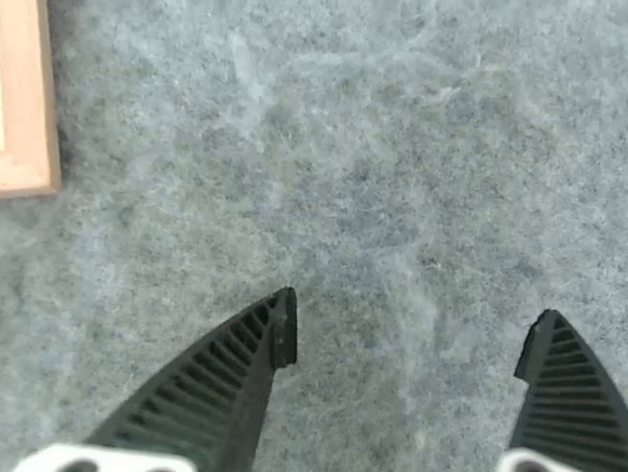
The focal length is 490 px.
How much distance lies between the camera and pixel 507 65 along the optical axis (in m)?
0.17

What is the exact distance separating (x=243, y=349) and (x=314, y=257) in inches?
1.80

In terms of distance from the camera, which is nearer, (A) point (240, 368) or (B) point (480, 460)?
(A) point (240, 368)

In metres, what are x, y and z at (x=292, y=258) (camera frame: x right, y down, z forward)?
(-0.006, 0.007, 0.143)

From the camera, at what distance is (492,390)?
0.506 ft

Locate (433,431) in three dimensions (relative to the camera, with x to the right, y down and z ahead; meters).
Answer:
(0.036, 0.059, 0.148)

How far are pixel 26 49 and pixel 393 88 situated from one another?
0.10 m

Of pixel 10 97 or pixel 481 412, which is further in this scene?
pixel 481 412

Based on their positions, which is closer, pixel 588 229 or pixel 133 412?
pixel 133 412

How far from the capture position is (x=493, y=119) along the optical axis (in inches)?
6.46

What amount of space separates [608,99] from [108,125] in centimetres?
17.1

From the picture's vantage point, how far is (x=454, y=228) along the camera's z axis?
157 millimetres

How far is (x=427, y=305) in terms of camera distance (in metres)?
0.15

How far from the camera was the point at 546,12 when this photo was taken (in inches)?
6.82

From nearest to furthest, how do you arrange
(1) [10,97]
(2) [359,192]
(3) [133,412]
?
(3) [133,412] < (1) [10,97] < (2) [359,192]

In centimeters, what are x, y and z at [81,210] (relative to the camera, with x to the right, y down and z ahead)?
(-6.2, -0.7, 13.2)

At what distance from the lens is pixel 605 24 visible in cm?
17.9

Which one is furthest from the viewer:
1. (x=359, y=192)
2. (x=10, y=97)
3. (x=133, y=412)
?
(x=359, y=192)

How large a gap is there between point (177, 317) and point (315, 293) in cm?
3.9

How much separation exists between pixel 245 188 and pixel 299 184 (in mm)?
16

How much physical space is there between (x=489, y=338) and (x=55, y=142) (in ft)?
0.45

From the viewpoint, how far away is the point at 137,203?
0.14 meters

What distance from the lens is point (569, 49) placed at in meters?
0.17
